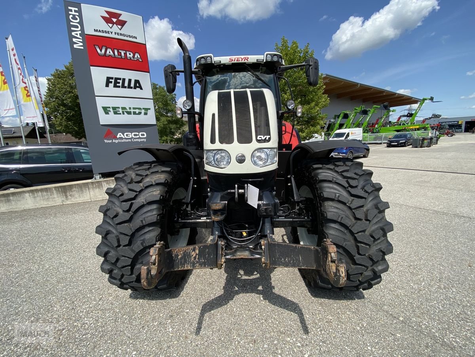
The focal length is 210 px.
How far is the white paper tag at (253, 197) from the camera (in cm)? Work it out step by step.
Edges: (248, 184), (256, 208)
Physical size ≈ 22.4 cm
Apparent size = sqrt((256 - 248)^2 + (208 - 184)^2) = 25 px
Distance = focal length * physical size / apparent size = 210 * 22.4 / 25 = 188.2 cm
